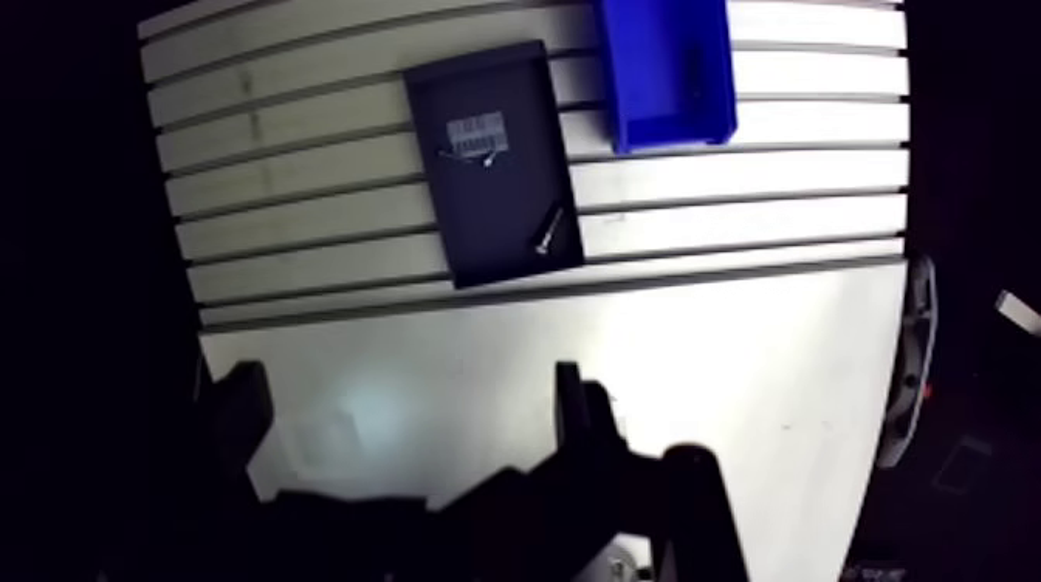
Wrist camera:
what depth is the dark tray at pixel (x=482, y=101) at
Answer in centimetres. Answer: Looks like 51.4 cm.
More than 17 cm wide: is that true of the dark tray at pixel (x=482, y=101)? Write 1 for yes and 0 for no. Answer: 0
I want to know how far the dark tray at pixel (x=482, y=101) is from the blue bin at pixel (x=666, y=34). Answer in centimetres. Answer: I get 18.2 cm.
